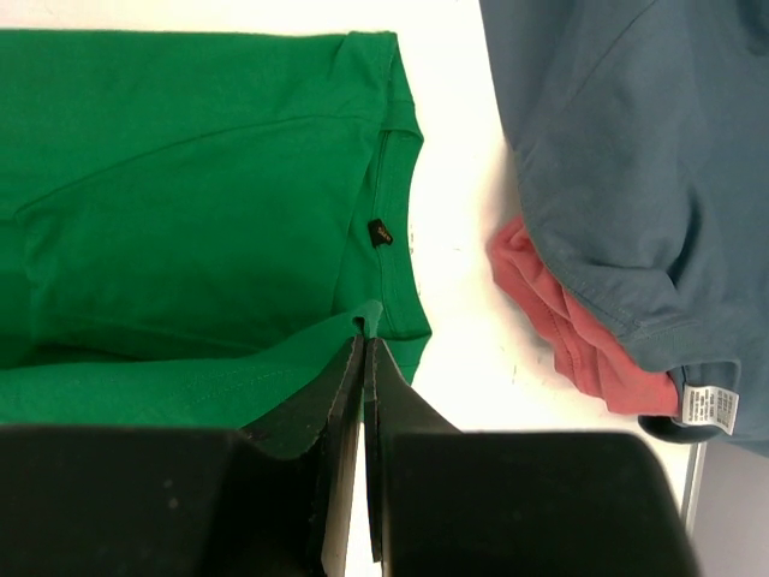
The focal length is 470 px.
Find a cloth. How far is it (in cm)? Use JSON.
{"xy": [591, 360], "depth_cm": 30.5}
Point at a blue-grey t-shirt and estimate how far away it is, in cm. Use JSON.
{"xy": [637, 126], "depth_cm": 24.9}
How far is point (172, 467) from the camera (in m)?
0.03
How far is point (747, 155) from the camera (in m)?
0.30
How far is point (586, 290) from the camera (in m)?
0.27
